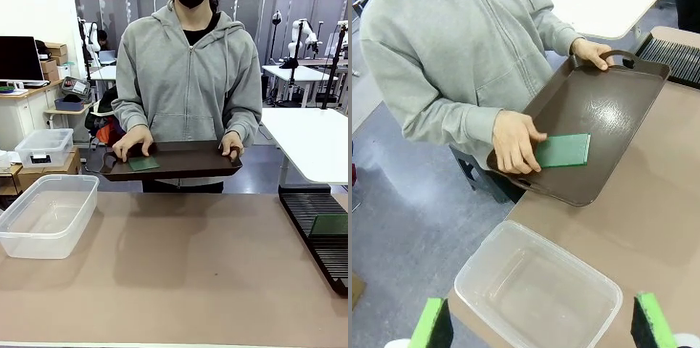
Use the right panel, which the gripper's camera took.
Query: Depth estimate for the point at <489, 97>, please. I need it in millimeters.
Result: 816 mm
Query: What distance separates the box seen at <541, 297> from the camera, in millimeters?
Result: 741 mm
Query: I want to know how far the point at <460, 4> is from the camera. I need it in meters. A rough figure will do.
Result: 0.68 m
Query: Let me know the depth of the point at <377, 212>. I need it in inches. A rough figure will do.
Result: 94 in
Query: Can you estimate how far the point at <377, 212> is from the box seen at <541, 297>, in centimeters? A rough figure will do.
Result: 201 cm
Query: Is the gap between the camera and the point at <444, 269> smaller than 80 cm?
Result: no
